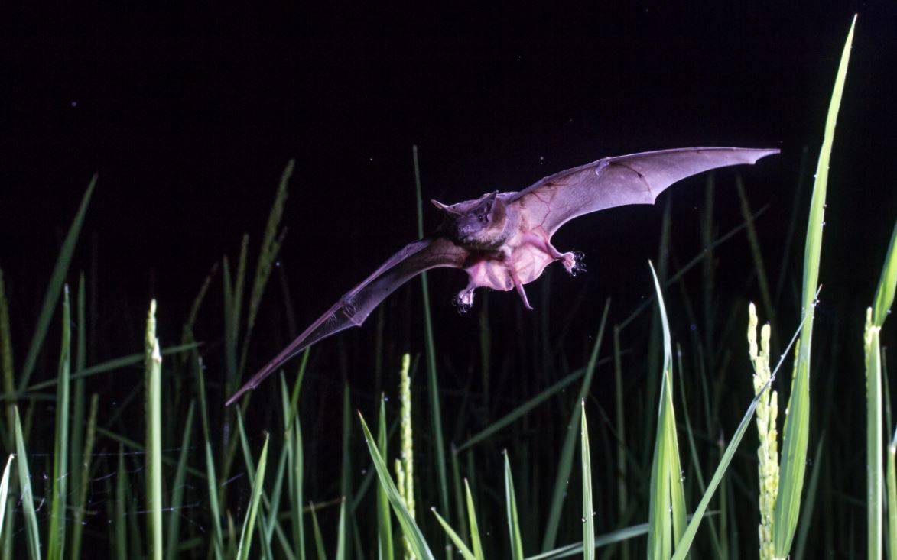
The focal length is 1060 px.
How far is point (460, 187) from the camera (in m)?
0.719
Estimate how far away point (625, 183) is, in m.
0.553
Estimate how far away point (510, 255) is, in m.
0.541
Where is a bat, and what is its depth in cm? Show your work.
Pixel: (514, 233)
Opposite edges: (227, 403), (774, 152)
Size in pixels = √((774 - 227)² + (403 - 152)²) = 602 px
Actual size ≈ 30.0 cm
Distance from the camera = focal length · actual size / size in pixels = 1060 · 30.0 / 602 = 52.8 cm
